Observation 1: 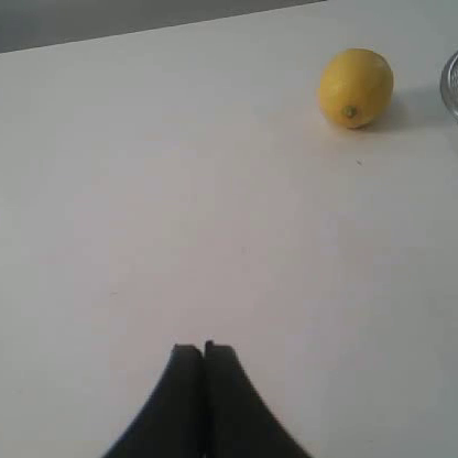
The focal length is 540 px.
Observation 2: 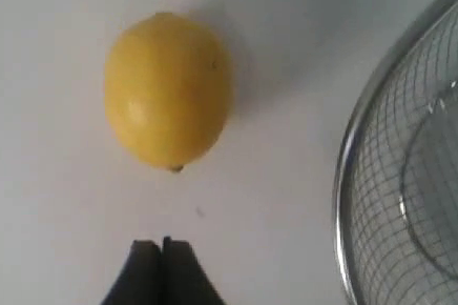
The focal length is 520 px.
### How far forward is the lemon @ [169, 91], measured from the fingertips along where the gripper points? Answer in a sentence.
Along the tool axis, the lemon @ [169, 91] sits beyond the tool tip by 9.9 cm.

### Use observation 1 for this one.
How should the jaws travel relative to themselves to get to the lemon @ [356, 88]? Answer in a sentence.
The end effector reaches the lemon @ [356, 88] with its fingertips after moving 11.6 cm right, 3.5 cm up and 31.4 cm forward.

